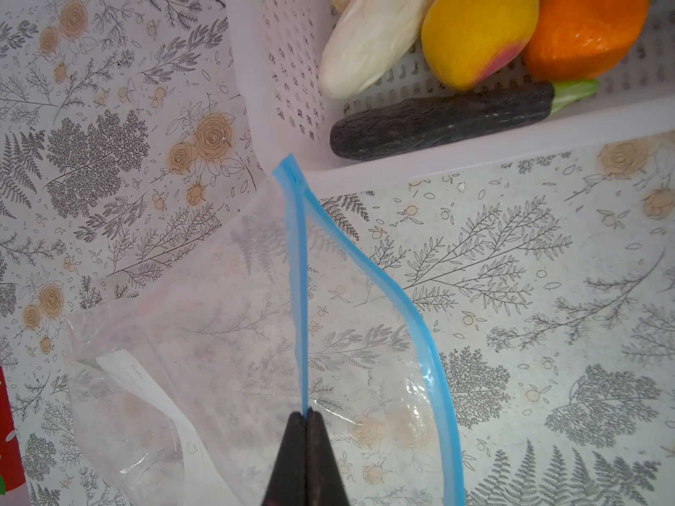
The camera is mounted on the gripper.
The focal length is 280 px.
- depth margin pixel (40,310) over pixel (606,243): 0.08 m
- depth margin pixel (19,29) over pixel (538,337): 0.07 m
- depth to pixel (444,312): 0.25 m
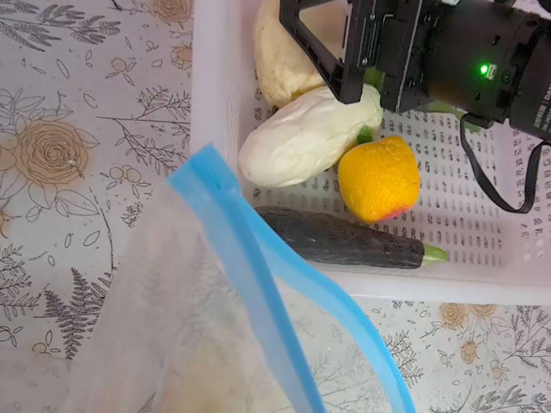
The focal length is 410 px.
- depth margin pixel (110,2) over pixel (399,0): 0.12 m
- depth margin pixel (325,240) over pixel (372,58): 0.05 m
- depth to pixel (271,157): 0.30 m
